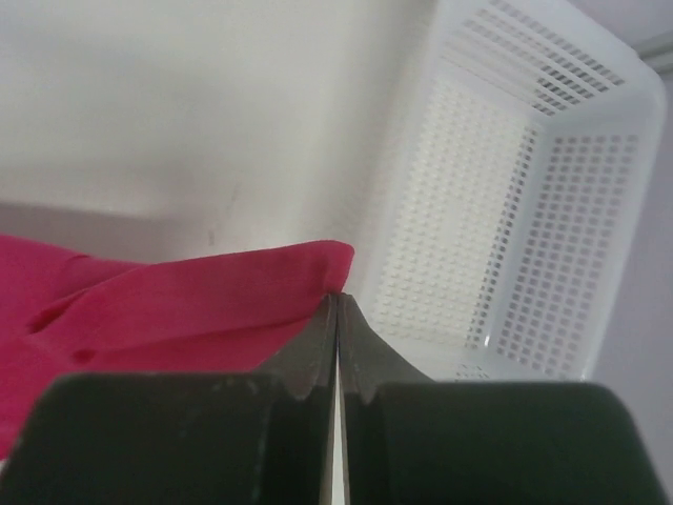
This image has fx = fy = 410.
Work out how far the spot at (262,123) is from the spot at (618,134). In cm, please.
~35.0 cm
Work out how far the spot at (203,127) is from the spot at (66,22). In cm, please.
~11.3 cm
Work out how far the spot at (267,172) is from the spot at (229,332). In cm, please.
~21.3 cm
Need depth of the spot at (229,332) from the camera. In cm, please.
~17.1 cm
